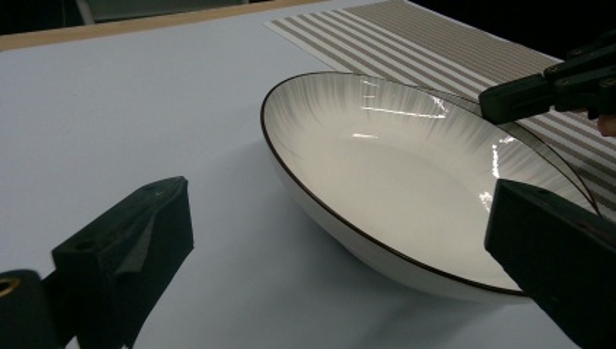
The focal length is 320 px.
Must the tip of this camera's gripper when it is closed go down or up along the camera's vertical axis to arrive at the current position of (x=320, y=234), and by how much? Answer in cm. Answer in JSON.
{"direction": "down", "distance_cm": 3.0}

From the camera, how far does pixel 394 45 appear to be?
41.7cm

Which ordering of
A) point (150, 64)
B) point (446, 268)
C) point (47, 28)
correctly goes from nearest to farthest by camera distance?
point (446, 268) < point (150, 64) < point (47, 28)

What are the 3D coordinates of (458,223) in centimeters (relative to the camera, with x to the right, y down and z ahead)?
(9.8, 3.1, 20.4)

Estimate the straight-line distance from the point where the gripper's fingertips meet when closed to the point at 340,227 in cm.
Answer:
2.3

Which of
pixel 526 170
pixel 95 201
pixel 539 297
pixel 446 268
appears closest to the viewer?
pixel 539 297

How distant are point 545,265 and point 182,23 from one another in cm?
45.9

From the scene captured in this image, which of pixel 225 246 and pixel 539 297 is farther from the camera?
pixel 225 246

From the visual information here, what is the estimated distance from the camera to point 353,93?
0.247 metres

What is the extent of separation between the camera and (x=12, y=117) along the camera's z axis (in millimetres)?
242

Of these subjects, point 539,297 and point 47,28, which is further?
point 47,28

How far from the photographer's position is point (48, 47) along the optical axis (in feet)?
1.071

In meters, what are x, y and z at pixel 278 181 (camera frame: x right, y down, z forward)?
(-0.021, 0.004, 0.226)

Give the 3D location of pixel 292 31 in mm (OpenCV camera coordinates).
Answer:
(-21, -191, 418)

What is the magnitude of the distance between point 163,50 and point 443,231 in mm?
336

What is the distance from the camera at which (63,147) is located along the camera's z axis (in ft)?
0.736

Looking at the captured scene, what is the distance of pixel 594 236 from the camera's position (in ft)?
0.203

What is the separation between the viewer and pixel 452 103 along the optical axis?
0.256 meters

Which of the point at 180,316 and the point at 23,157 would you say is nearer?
the point at 180,316

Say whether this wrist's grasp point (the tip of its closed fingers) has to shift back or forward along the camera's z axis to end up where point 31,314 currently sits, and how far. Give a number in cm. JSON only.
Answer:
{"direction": "back", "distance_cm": 6.6}

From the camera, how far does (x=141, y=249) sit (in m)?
0.065

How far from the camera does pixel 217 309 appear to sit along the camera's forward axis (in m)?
0.158

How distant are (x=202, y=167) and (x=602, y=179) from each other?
1.064 ft

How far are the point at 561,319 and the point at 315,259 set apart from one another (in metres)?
0.127

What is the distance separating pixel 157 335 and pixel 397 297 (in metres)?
0.123

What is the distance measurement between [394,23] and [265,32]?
0.205 metres

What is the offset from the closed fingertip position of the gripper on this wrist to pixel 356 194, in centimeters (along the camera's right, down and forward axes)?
(2.3, 0.5, 9.7)
